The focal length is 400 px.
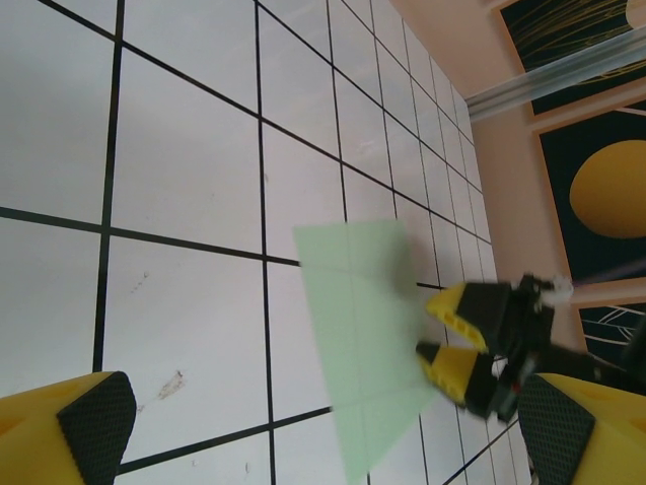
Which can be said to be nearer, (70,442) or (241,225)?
(70,442)

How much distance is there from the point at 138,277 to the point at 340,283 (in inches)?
6.56

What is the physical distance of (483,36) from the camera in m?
0.686

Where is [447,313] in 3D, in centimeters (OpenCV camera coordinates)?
(10.3, 5.8, 33.0)

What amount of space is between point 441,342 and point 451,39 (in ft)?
1.700

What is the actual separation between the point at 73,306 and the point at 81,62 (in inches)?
4.43

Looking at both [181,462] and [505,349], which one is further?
[505,349]

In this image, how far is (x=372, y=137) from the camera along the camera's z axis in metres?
0.422

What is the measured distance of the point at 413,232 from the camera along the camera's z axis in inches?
18.01

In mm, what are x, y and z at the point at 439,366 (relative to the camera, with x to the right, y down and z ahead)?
(113, 120, 386)

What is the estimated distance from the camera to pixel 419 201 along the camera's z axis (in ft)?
1.613

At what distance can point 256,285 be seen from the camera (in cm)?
24.5

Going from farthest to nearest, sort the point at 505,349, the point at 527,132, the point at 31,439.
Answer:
the point at 527,132, the point at 505,349, the point at 31,439

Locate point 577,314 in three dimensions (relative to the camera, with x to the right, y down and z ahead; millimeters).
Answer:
(454, 128, 711)

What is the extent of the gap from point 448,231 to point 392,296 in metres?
0.219

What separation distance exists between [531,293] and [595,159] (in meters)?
0.561

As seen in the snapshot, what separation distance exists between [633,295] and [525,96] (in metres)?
0.427

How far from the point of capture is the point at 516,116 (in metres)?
0.838

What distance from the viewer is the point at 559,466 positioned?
0.258 feet

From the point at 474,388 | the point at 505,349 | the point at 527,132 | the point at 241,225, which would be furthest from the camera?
the point at 527,132

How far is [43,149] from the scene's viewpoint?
0.536ft

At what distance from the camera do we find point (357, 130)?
0.397 metres

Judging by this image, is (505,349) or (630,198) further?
(630,198)
